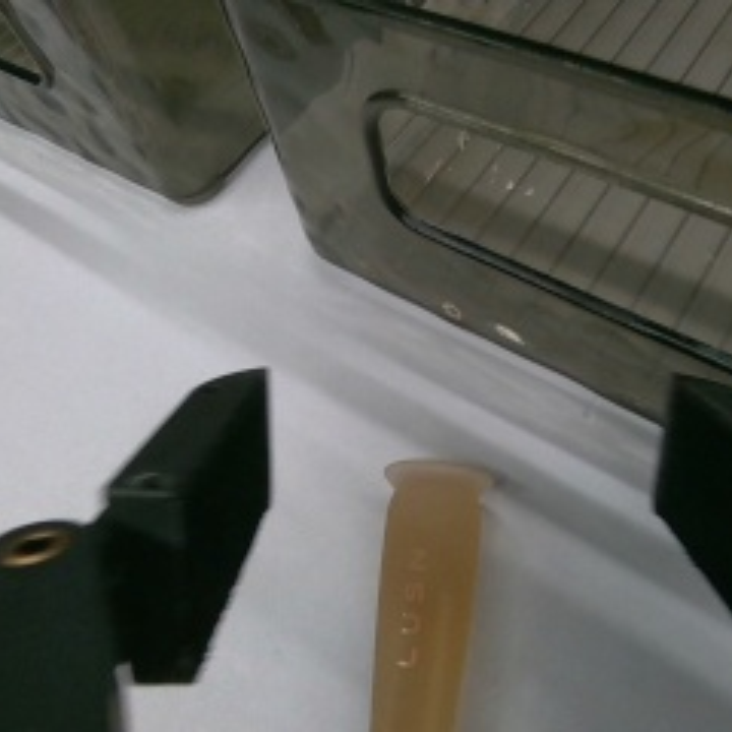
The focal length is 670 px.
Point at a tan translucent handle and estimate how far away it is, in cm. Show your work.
Location: (425, 596)
Opposite edges: (381, 594), (475, 600)
Apparent span = √((475 - 381)² + (600 - 594)²) = 94 px
Real span ≈ 1.8 cm
Distance from the camera = focal length × real span / apparent span = 670 × 1.8 / 94 = 12.8 cm
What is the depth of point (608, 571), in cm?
12.6
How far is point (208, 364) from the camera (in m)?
0.162
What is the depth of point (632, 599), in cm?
12.3
